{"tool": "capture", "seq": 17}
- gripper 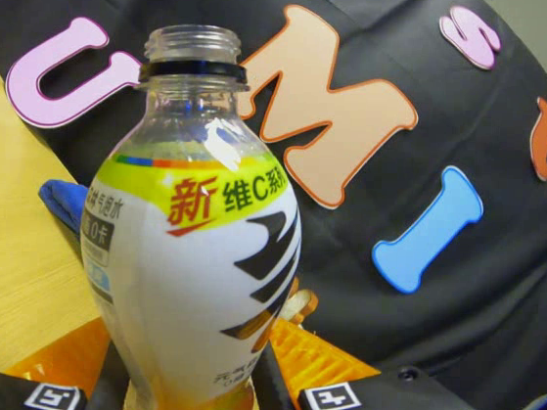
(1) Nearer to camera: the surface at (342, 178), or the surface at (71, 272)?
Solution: the surface at (71, 272)
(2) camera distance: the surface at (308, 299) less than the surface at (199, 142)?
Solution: nope
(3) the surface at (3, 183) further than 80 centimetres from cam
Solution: nope
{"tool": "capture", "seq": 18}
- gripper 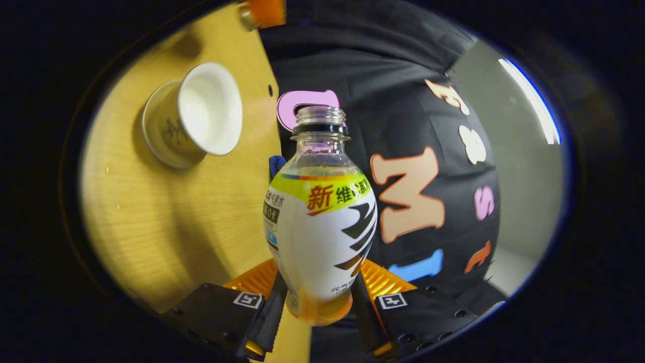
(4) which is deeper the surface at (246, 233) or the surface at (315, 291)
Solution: the surface at (246, 233)
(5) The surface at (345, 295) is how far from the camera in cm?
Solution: approx. 8.2 centimetres
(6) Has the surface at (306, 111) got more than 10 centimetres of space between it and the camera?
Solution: nope
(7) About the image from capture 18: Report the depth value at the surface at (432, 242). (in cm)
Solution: approx. 52.6 centimetres
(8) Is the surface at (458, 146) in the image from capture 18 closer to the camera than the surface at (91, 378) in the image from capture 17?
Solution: nope
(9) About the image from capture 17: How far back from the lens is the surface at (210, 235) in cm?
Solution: approx. 6.4 centimetres
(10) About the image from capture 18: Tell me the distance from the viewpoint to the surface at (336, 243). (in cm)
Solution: approx. 6.3 centimetres
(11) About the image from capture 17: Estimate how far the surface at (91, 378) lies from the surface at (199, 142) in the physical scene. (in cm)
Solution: approx. 8.7 centimetres
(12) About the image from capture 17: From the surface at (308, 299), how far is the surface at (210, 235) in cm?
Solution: approx. 39.8 centimetres
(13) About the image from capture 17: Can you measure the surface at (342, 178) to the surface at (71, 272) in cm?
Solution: approx. 47.3 centimetres
